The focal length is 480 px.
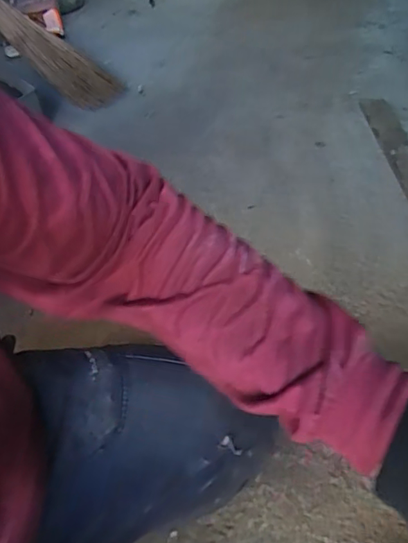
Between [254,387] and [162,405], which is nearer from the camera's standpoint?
[254,387]

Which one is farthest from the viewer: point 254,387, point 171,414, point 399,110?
point 399,110

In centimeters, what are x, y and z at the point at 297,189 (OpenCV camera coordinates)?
(23.2, -20.6, 117.4)

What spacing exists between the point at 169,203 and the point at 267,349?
123 millimetres

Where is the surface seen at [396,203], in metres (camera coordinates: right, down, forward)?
(0.464, -0.166, 1.138)

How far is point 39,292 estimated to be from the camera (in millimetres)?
377

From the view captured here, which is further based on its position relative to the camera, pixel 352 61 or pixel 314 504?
pixel 352 61

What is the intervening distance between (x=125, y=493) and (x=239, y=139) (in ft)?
3.126

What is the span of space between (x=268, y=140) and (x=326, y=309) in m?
0.979

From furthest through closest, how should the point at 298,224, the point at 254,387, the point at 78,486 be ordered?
the point at 298,224 → the point at 78,486 → the point at 254,387

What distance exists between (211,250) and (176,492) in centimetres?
30.5

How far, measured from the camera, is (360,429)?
303 millimetres

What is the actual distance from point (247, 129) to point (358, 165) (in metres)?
0.307

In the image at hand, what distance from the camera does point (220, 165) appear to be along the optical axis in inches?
47.83

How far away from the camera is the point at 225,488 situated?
0.592m

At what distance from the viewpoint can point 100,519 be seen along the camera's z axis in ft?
1.608

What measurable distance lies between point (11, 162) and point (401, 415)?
11.01 inches

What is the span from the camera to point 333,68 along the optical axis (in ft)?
4.718

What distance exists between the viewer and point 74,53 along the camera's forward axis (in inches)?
47.95

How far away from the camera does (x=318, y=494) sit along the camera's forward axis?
2.686 feet

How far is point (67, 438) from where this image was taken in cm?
50.4

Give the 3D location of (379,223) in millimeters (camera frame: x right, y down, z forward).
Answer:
(412, -116, 1115)

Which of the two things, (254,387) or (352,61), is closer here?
(254,387)
